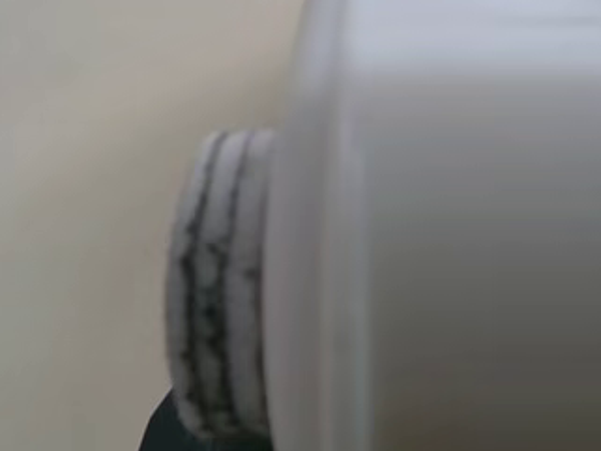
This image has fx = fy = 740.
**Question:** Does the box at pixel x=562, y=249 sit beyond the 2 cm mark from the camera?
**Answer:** yep

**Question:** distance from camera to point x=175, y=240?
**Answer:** ~6.2 cm

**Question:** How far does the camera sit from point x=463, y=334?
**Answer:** ~5.7 cm

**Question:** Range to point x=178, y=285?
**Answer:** ~6.2 cm

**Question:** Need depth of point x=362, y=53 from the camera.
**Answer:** ~6.2 cm

